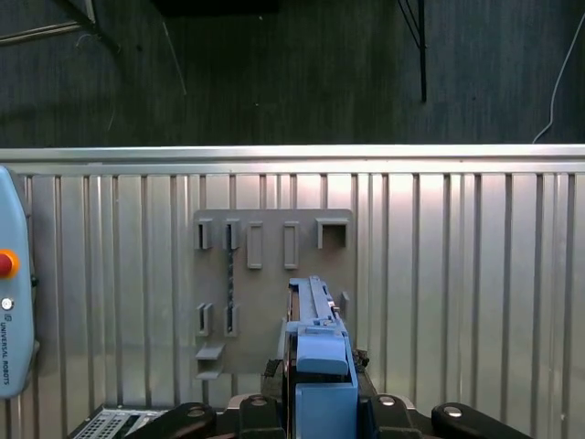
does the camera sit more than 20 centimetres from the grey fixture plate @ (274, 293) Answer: Yes
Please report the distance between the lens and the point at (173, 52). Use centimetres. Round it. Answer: 129
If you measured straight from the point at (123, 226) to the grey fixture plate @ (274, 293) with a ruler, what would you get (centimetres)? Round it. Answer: 22
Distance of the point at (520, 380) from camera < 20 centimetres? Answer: No
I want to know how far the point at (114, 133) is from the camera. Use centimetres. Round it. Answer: 131
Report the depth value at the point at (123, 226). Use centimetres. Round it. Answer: 48
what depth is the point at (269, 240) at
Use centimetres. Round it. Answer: 46
